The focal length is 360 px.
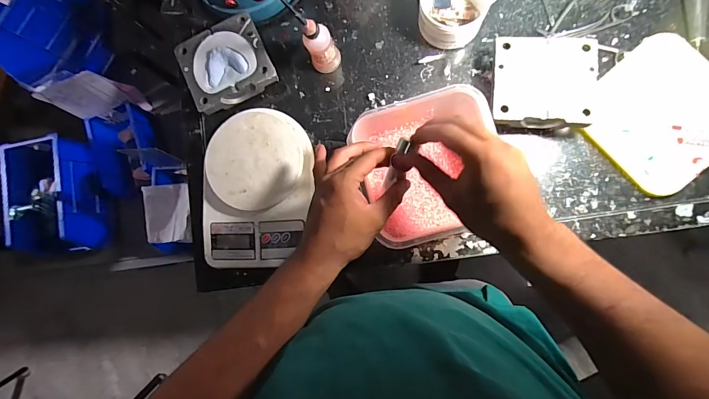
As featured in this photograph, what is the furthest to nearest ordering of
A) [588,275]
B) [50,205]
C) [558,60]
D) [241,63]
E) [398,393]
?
[50,205] > [241,63] > [558,60] > [588,275] > [398,393]

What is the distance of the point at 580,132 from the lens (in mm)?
502

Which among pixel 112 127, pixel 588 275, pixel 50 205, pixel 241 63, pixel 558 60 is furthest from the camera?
pixel 112 127

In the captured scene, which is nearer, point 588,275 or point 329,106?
point 588,275

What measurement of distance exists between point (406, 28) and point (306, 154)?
24.9 centimetres

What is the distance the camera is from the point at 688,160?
0.479 m

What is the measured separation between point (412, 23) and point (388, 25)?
0.121 feet

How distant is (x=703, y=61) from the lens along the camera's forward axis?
18.95 inches

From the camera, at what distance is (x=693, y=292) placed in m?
1.289

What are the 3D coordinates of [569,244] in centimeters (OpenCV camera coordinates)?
(17.8, 3.7, 29.6)

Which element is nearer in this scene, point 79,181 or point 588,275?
point 588,275

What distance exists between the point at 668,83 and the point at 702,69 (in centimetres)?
4.3

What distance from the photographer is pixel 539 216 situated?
0.300 metres

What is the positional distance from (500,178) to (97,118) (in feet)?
2.555

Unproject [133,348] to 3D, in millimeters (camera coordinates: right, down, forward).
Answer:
(-867, 584, 1398)

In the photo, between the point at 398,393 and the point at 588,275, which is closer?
the point at 398,393

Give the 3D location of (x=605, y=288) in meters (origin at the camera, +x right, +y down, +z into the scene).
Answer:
(0.192, 0.068, 0.274)

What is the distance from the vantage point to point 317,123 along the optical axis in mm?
549

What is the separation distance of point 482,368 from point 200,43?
0.559 metres

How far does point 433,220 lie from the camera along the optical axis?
481mm

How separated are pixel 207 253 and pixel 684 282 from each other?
157.6 centimetres

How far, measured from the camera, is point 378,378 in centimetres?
22.3

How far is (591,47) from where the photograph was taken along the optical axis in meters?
0.468
